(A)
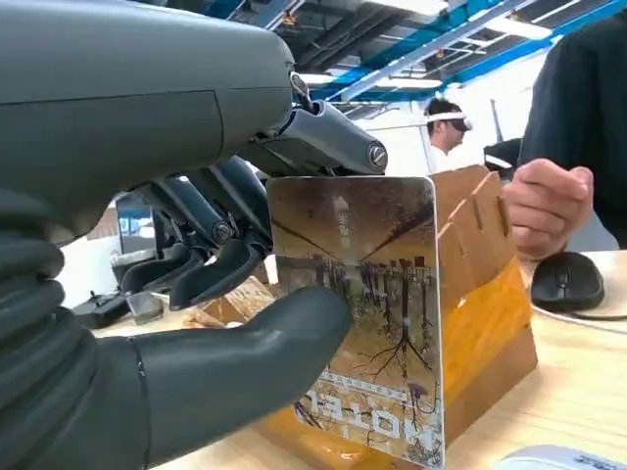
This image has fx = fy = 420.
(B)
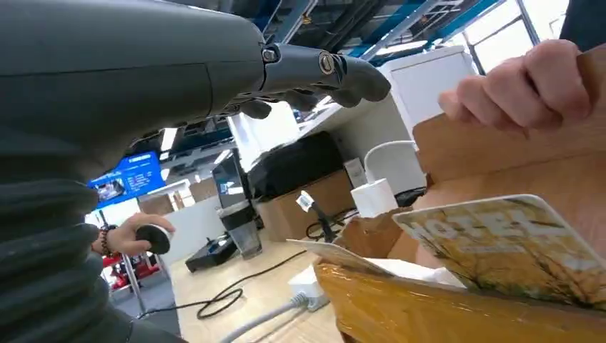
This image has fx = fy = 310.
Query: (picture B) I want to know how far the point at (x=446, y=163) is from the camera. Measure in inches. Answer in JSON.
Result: {"value_in": 10.6}
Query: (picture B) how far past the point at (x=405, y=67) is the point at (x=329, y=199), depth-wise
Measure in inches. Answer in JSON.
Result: {"value_in": 13.0}
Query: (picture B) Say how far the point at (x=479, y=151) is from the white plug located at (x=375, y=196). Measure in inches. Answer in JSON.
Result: {"value_in": 6.4}
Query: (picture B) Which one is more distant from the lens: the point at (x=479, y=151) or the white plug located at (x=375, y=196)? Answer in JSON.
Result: {"value": "white plug located at (x=375, y=196)"}
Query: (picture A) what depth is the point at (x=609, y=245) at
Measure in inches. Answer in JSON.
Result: {"value_in": 25.0}
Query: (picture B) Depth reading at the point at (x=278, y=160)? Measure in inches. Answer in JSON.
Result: {"value_in": 29.8}
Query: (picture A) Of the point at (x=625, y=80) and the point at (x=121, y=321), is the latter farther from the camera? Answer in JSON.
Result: {"value": true}
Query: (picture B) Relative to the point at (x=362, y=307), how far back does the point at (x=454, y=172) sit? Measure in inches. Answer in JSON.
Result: {"value_in": 3.0}
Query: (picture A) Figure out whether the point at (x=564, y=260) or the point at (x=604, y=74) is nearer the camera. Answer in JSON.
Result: {"value": "point at (x=564, y=260)"}
